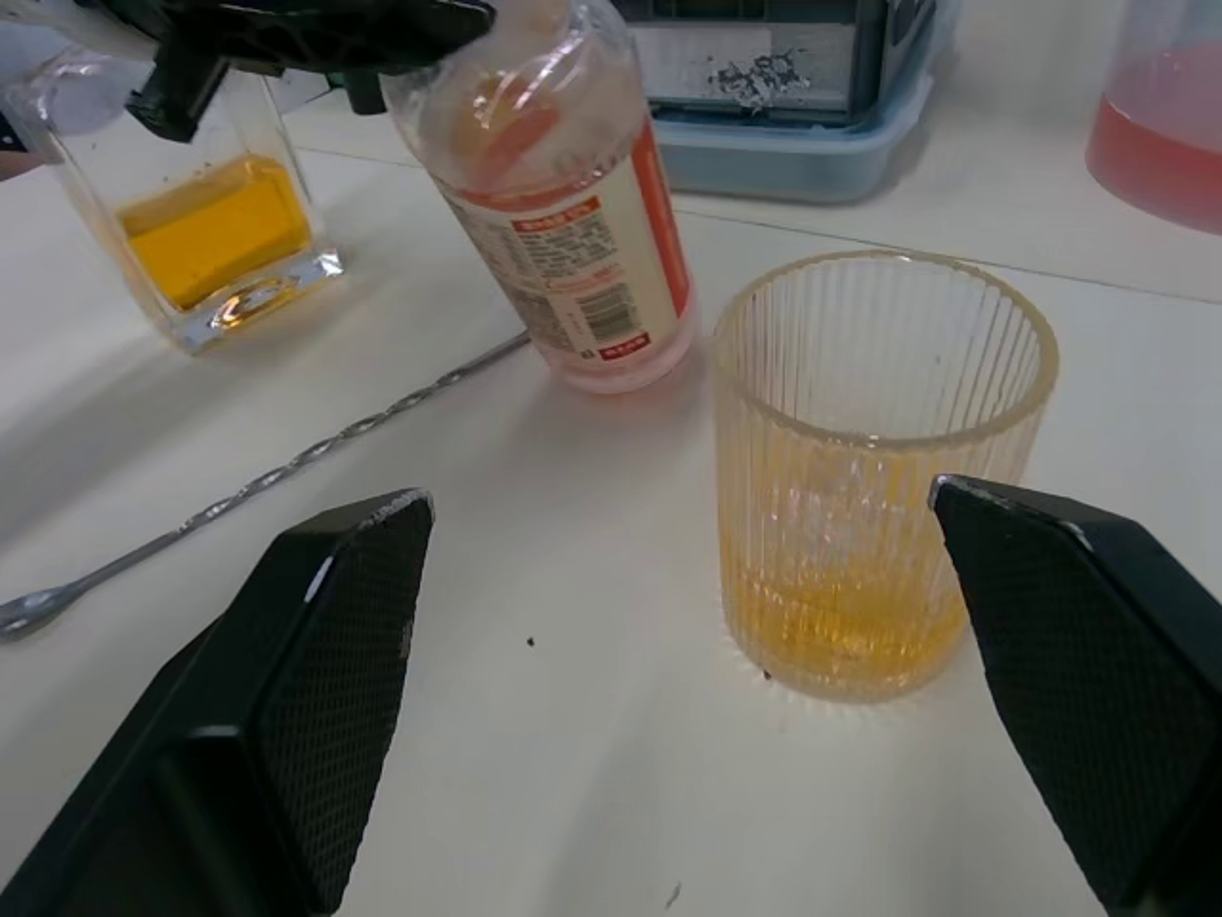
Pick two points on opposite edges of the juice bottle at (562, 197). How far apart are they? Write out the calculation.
True span: about 6.1 cm
Endpoints: (478, 252), (654, 139)
Span in the image = sqrt((654 - 478)^2 + (252 - 139)^2) = 209 px
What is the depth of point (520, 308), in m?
0.24
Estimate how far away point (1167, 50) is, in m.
0.31
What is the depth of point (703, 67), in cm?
37.9
